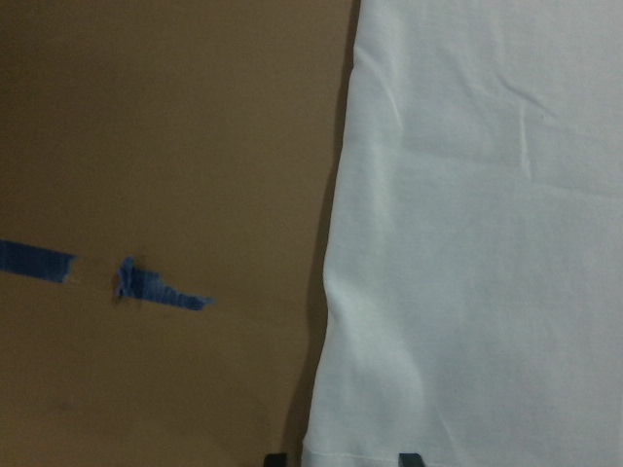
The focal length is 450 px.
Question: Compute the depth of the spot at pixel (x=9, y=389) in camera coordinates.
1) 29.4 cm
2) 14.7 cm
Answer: 2

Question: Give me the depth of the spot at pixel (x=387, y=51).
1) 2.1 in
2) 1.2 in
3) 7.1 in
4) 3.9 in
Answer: 3

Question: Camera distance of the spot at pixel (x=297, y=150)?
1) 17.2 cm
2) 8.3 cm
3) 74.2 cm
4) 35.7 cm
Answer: 1

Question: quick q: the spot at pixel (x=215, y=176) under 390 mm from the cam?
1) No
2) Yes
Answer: 2

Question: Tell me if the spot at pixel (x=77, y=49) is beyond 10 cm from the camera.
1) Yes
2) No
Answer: 1

